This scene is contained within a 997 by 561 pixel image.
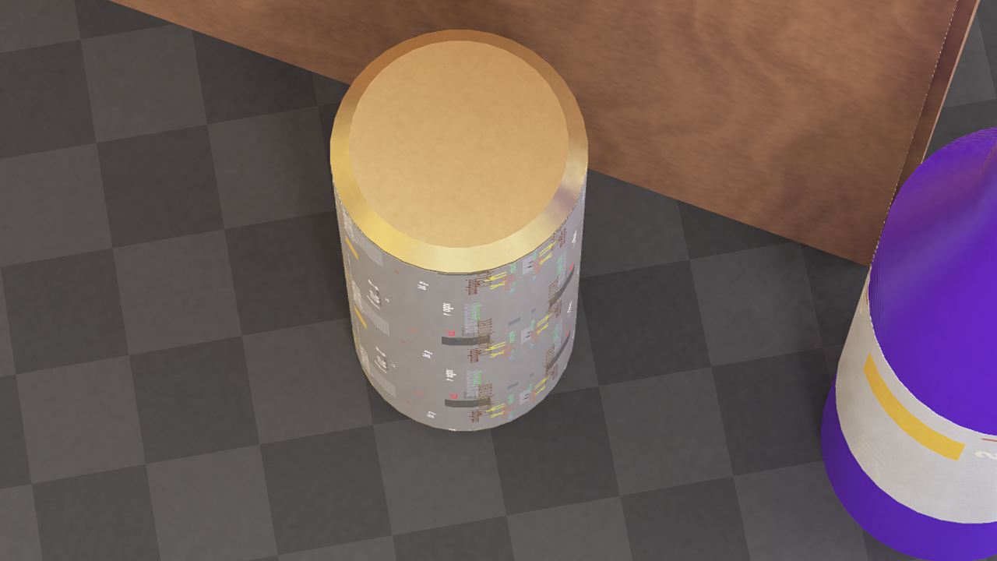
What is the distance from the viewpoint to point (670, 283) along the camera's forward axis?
34.19 inches

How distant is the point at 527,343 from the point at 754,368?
8.5 cm

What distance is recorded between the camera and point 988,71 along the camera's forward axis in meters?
0.89

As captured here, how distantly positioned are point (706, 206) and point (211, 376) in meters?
0.13

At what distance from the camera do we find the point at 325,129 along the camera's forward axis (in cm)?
88.0

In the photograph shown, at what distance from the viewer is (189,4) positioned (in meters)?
0.87

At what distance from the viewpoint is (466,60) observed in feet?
2.44

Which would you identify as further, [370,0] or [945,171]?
[370,0]

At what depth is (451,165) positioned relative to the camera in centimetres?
73.6

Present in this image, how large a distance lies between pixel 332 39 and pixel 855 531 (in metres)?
0.17

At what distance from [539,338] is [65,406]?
0.419ft

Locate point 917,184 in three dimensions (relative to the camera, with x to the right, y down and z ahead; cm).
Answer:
(8.4, -1.9, 72.1)

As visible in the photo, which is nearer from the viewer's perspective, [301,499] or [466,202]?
[466,202]

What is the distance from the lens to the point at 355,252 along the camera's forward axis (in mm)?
757

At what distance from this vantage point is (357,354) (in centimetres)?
85.5

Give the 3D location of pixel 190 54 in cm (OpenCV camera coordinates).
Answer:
(-7.6, -5.5, 88.6)
